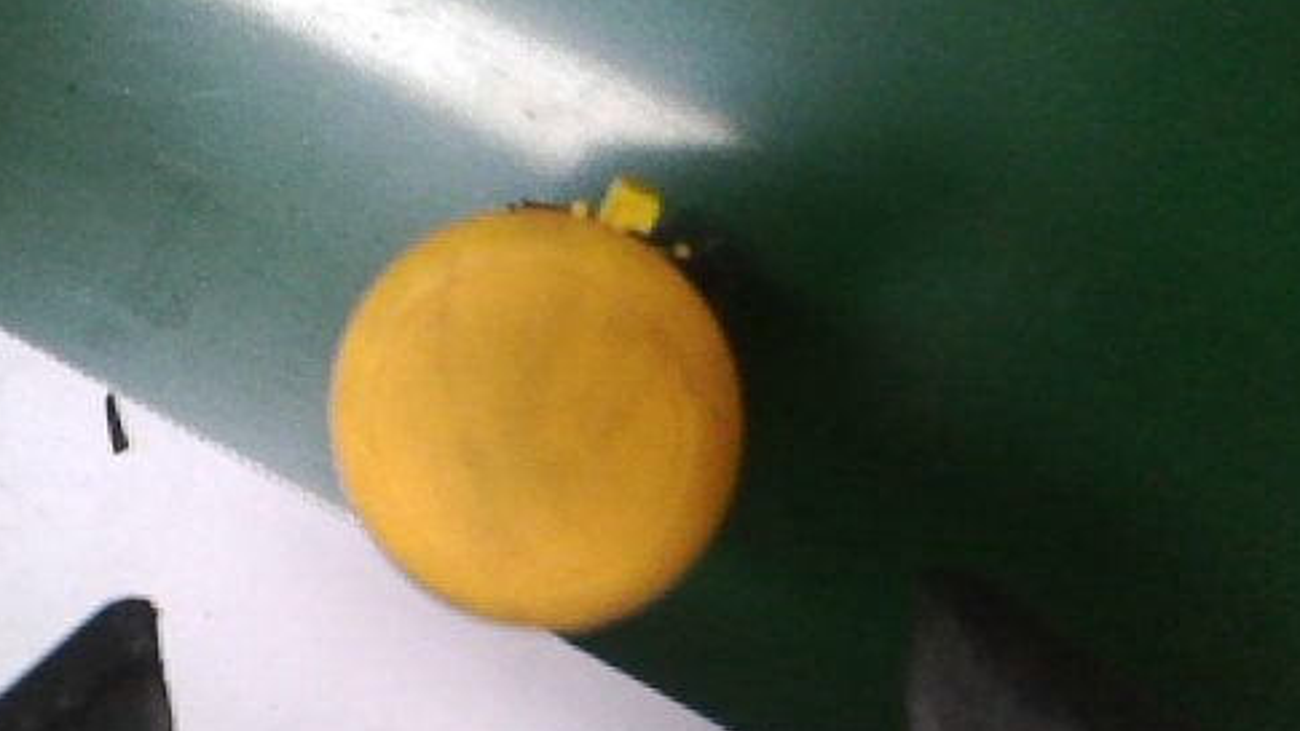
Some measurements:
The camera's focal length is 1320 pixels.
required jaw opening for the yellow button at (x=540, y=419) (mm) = 40
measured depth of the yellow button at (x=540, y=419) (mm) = 119
